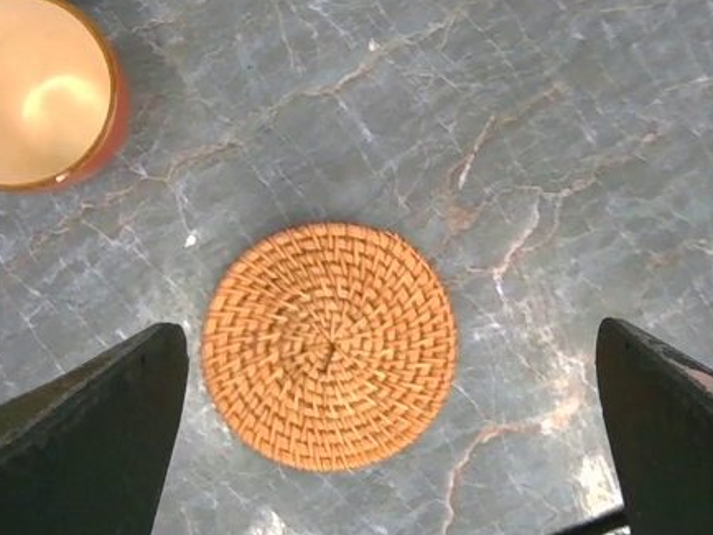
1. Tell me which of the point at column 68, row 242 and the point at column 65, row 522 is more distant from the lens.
the point at column 68, row 242
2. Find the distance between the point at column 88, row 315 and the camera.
28 cm
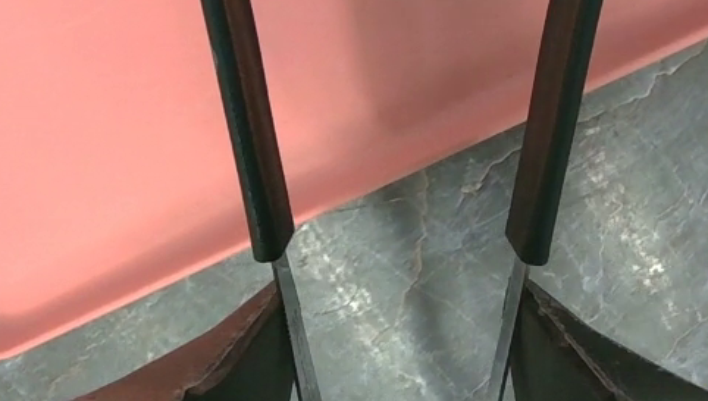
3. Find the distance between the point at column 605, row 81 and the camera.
14 cm
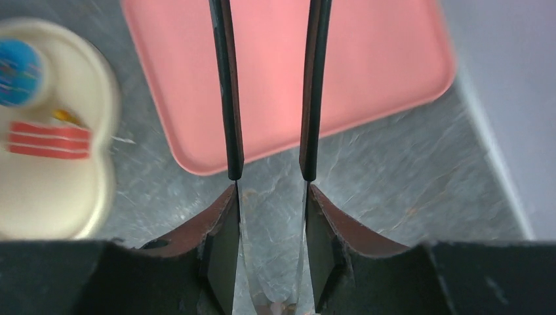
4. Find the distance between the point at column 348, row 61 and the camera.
30 cm
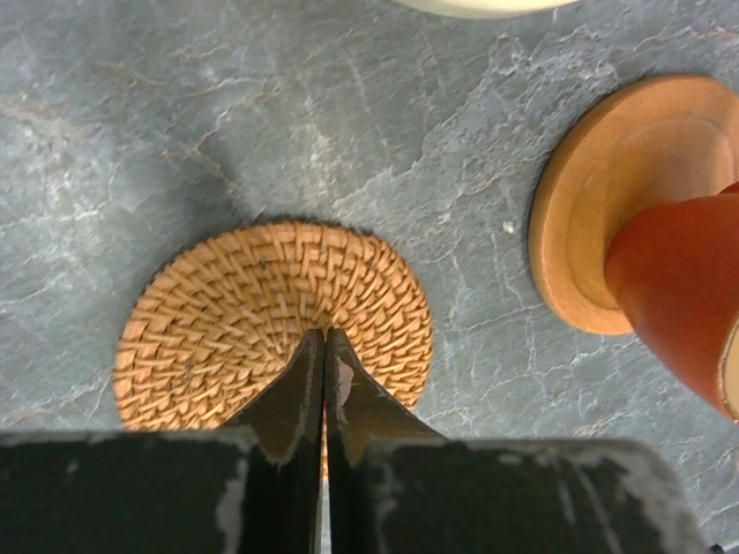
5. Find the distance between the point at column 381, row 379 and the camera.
16 cm
